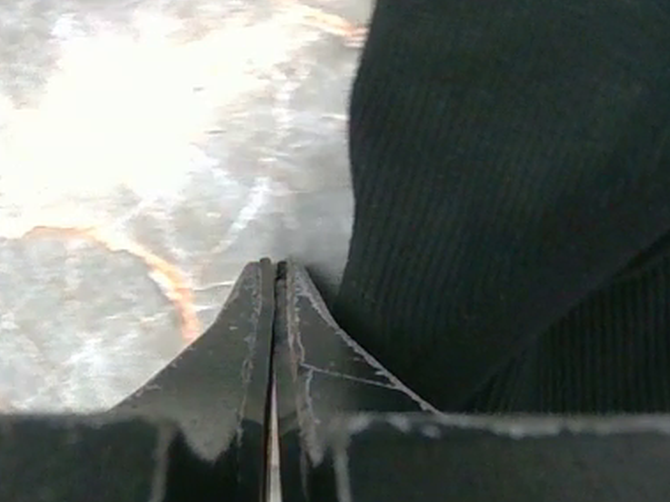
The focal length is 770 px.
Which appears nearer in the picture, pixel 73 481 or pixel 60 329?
pixel 73 481

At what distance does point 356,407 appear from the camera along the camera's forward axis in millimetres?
82

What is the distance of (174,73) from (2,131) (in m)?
0.039

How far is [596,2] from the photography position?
0.480 ft

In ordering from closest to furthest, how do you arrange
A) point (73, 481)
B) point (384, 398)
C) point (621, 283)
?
point (73, 481), point (384, 398), point (621, 283)

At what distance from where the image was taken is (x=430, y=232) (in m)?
0.150

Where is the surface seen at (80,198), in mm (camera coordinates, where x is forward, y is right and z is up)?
(156, -53, 11)

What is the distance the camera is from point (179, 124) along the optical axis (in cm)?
15.3

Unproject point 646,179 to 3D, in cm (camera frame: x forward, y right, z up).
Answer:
(14.7, 5.8, 1.4)

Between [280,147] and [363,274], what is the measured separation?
1.19 inches

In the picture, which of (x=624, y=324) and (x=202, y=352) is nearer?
(x=202, y=352)

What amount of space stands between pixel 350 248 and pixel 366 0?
0.161ft

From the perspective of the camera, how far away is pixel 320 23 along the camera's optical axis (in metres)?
0.149

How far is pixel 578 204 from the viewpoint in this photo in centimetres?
14.8

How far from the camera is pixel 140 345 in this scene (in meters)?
0.158

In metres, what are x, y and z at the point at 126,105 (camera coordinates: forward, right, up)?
(0.153, -0.043, 0.030)

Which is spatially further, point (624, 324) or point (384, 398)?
point (624, 324)

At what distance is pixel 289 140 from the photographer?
152 millimetres

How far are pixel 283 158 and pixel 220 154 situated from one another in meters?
0.013

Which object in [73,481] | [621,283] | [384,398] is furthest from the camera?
[621,283]

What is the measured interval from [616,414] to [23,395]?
0.393 feet

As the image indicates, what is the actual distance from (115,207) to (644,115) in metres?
0.105

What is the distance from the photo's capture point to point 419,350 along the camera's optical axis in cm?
15.1
